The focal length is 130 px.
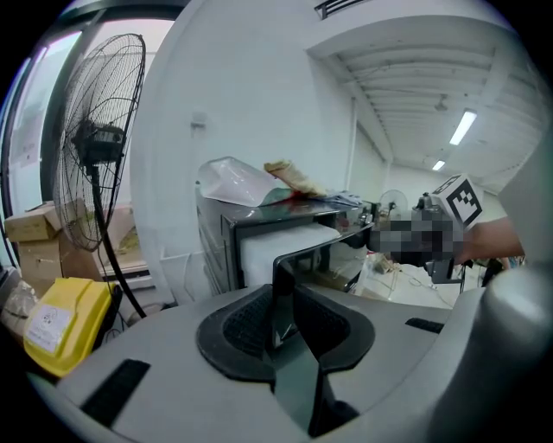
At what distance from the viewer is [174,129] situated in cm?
52.3

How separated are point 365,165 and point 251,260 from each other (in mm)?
3348

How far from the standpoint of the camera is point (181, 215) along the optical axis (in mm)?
688

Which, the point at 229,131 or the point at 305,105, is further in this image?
the point at 305,105

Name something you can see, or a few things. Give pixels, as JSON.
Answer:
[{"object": "fan", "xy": [100, 148]}]

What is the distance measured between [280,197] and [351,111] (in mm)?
2408

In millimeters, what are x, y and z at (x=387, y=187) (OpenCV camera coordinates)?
(3979, -1234, 3998)

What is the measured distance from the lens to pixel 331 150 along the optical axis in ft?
4.81

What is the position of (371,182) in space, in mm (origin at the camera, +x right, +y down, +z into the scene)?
(2452, -1006, 3027)

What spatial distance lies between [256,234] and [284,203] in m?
0.13

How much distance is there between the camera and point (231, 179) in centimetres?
22.6

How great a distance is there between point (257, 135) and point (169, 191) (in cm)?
69.8

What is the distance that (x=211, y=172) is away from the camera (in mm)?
243

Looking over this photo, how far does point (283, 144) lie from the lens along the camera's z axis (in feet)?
3.32

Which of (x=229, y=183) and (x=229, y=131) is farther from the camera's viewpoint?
(x=229, y=131)

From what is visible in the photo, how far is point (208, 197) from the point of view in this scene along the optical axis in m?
0.25

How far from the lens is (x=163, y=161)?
1.798ft

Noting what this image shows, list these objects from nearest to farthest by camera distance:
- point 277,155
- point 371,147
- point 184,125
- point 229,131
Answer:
point 184,125, point 229,131, point 277,155, point 371,147
